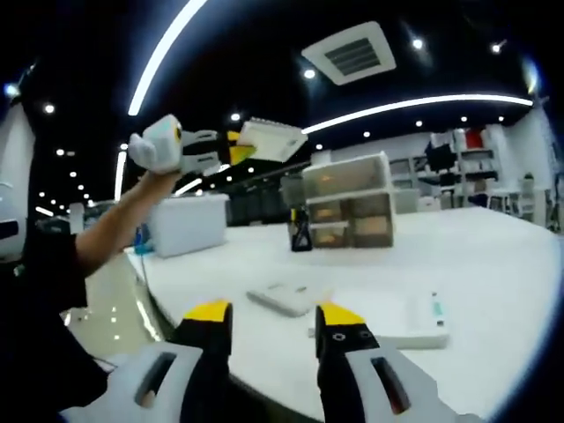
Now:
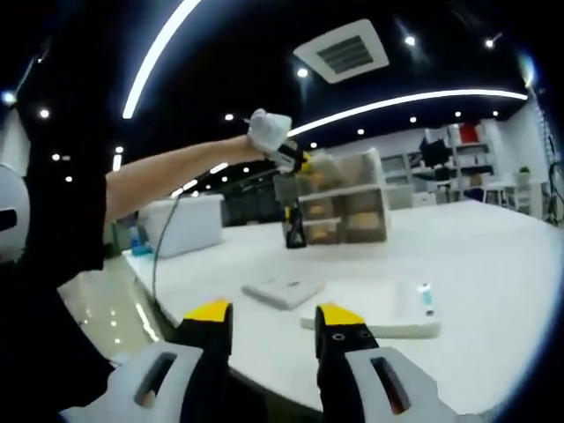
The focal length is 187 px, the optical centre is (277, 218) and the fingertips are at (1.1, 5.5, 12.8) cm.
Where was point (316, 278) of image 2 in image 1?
[322, 283]
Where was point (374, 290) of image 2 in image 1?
[382, 298]
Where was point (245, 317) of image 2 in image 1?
[248, 323]
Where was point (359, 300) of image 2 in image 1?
[366, 309]
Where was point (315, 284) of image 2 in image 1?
[320, 290]
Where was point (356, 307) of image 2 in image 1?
[357, 308]
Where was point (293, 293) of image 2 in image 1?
[298, 299]
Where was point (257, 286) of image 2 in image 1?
[262, 291]
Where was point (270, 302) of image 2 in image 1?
[275, 308]
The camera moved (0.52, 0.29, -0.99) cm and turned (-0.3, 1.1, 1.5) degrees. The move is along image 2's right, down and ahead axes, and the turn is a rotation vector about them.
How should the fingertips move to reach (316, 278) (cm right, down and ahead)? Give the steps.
Match in image 1: (322, 283)
Lens distortion: small
Without the rotation = (322, 283) rotated by (0.3, -1.1, -1.5) degrees = (320, 280)
Parallax in x = 320 - 316 = 4 px, too small to triangulate
Estimated depth ~ 28.0 cm
Right of the camera ~ 6.2 cm
Down from the camera ~ 9.4 cm
Offset = (right, down, depth) - fingertips = (6.2, 9.4, 28.0) - (1.1, 5.5, 12.8) = (5.1, 3.9, 15.2) cm
If I closed now, would that point be between the fingertips? no
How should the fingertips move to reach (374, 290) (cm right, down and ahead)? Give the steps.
Match in image 1: (382, 298)
Lens distortion: too large to triangulate
Estimated depth ~ 19.0 cm
Right of the camera ~ 11.6 cm
Down from the camera ~ 8.6 cm
Offset = (right, down, depth) - fingertips = (11.6, 8.6, 19.0) - (1.1, 5.5, 12.8) = (10.5, 3.1, 6.2) cm
If I closed now, would that point be between the fingertips? no
